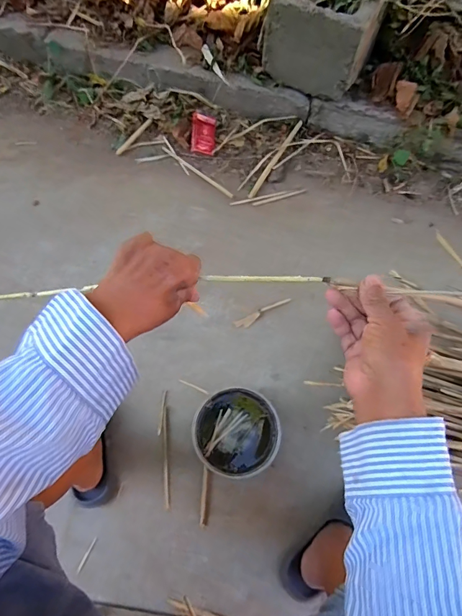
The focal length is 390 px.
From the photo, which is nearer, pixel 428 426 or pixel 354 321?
pixel 428 426

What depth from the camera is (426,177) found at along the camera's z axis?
0.948 metres

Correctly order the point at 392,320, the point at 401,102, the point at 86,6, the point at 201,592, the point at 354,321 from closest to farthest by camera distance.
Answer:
the point at 392,320 → the point at 354,321 → the point at 201,592 → the point at 401,102 → the point at 86,6

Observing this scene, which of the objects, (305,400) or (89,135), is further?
(89,135)

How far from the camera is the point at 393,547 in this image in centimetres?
28.1

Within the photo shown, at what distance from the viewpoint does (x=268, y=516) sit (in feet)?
2.487

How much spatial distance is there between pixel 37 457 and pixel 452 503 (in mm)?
308

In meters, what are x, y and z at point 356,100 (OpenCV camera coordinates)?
(0.301, -0.499, 0.932)

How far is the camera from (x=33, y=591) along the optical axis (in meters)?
0.351

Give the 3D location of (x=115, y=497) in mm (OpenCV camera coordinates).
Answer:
(-225, 371, 759)

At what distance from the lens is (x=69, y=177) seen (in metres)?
0.962

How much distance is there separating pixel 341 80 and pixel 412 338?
2.463ft

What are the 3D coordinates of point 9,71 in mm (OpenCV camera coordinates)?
(-604, -643, 1057)

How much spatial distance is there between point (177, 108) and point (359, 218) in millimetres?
523

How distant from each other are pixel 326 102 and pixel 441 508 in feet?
3.024

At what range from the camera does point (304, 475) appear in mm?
767

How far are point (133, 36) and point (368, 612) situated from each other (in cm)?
119.1

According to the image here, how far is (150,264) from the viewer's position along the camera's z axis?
0.371 m

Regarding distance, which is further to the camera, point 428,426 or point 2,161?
point 2,161

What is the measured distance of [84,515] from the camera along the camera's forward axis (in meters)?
0.747

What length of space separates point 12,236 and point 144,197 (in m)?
0.328

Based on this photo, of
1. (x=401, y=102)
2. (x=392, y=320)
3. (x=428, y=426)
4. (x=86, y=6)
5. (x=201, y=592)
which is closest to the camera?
(x=428, y=426)

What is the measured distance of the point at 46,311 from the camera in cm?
33.9
